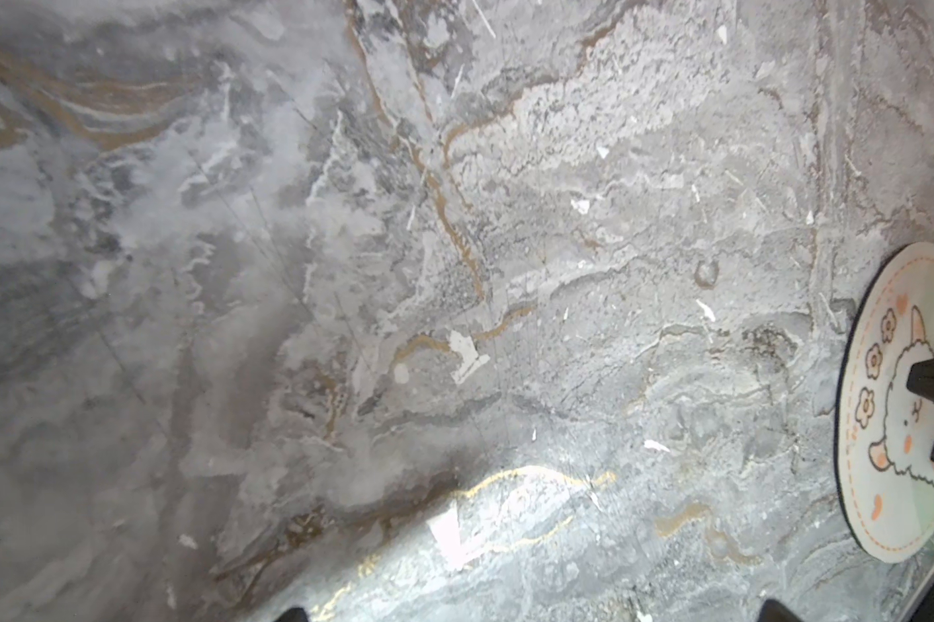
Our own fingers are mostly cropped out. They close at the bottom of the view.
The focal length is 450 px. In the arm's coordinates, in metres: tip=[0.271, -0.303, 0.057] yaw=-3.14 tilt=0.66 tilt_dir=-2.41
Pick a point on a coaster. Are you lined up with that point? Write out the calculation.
Coaster: at (912, 326)
Spot straight below the gripper: (464, 546)
Error right in the image ~ 0.276 m
Error up in the image ~ 0.066 m
Image right, in the arm's axes = (cos(yaw), sin(yaw)) = (cos(-3.14), sin(-3.14)) = (-1.000, -0.002)
Image up, in the arm's axes = (-sin(yaw), cos(yaw)) = (0.002, -1.000)
Move = error right * image right + error up * image up = 0.276 * (-1.000, -0.002) + 0.066 * (0.002, -1.000) = (-0.276, -0.067) m
Target = tip + move = (0.271, -0.303) + (-0.276, -0.067) = (-0.005, -0.370) m
Distance to move = sqrt((-0.276)**2 + (-0.067)**2) = 0.284 m
Lined up (within 0.02 m)? 0.284 >= 0.02, so no
